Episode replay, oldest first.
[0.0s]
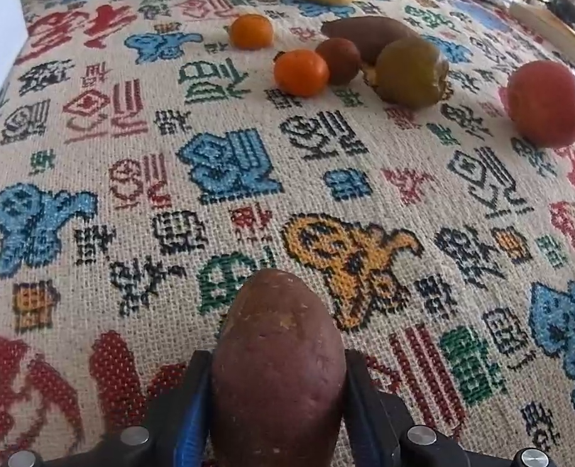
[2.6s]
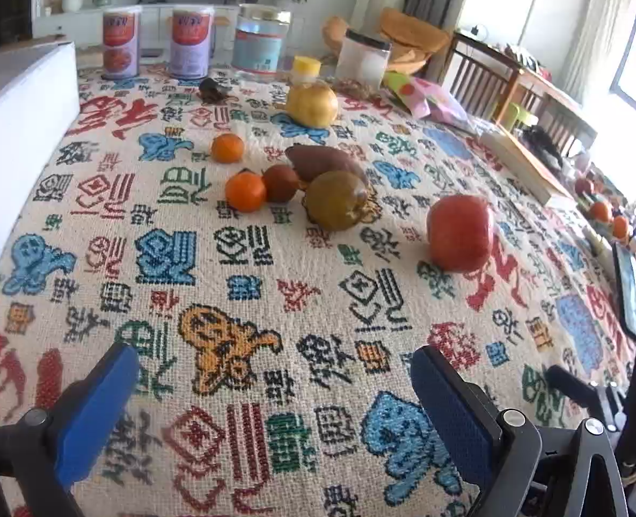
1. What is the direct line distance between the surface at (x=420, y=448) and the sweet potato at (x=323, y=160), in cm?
24.0 cm
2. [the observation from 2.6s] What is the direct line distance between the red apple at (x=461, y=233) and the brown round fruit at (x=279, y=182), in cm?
15.1 cm
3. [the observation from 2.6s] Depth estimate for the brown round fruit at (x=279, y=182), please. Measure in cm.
26.4 cm
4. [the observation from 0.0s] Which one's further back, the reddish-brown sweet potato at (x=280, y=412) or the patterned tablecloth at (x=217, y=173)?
the patterned tablecloth
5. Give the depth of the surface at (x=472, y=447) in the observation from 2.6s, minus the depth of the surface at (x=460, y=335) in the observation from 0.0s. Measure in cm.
-7.6 cm
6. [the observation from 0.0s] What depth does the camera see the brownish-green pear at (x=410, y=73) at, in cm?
21.5 cm
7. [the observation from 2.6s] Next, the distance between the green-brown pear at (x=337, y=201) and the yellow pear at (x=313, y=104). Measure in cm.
18.5 cm
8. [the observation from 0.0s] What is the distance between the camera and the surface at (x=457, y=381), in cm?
13.5 cm
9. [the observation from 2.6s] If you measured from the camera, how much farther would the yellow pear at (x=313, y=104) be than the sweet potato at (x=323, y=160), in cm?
7.8 cm
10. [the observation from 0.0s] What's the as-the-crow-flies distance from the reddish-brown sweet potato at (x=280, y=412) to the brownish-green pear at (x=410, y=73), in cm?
20.8 cm
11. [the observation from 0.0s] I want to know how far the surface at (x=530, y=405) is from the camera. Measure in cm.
13.0 cm
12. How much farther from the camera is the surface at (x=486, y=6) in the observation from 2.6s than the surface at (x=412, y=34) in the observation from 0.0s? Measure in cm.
151.8 cm
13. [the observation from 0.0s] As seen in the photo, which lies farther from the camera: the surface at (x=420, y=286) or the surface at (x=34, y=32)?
the surface at (x=34, y=32)
